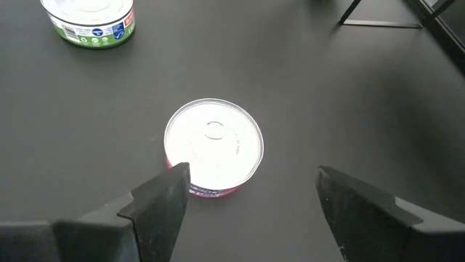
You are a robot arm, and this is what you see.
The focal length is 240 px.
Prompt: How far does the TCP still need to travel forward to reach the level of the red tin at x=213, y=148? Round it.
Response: 9 cm

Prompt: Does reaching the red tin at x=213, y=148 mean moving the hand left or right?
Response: left

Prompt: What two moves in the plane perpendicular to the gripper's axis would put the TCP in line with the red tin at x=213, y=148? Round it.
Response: left 3 cm, down 3 cm

